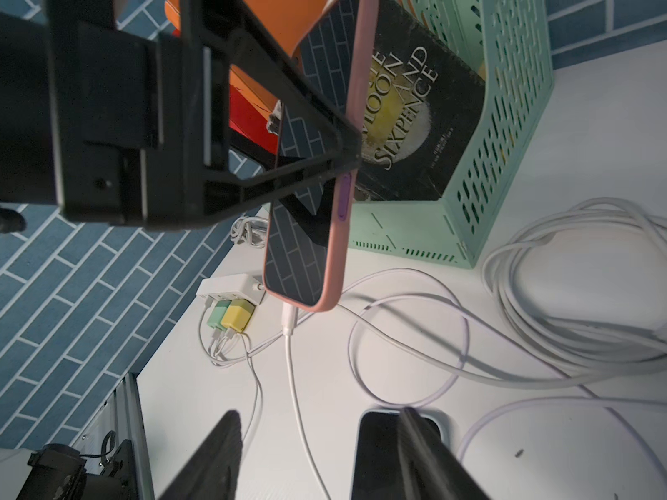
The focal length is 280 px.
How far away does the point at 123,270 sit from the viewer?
0.575m

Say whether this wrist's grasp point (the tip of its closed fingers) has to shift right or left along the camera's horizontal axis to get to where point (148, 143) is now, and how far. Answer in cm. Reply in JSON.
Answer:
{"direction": "left", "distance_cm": 4.4}

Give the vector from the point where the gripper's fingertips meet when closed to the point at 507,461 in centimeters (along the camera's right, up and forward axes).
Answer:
(12.2, -7.8, 9.9)

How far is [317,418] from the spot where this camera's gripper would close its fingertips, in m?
0.218

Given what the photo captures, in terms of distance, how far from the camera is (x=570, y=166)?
0.296 m

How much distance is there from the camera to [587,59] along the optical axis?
1.242 feet

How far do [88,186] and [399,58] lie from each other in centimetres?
28.3

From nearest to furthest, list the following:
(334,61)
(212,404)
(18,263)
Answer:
(334,61) → (212,404) → (18,263)

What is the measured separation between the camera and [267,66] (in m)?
0.094

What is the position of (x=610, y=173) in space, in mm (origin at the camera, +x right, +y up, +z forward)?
(243, 63, 270)

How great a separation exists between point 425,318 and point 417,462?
22.1 centimetres

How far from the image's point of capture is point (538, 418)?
197 mm

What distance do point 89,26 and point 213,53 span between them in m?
0.029

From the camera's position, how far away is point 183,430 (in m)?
0.385

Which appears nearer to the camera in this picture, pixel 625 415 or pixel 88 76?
pixel 88 76

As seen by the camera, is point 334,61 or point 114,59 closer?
point 114,59

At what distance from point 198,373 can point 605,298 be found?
50.4cm

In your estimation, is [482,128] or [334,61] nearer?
[334,61]

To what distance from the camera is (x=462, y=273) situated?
291mm

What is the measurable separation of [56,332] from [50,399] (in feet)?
0.424

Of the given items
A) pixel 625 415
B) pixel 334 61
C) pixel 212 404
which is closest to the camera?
pixel 334 61

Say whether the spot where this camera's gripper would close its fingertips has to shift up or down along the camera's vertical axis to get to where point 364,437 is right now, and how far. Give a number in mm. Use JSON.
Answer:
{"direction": "down", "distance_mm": 98}

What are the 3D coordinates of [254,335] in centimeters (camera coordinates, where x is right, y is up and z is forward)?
(-12.3, -12.3, 42.1)

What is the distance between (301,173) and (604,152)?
32.2cm

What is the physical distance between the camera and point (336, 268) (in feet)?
0.439

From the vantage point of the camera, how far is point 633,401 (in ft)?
0.589

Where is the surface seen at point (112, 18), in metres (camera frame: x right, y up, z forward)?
(-0.056, 0.055, 0.069)
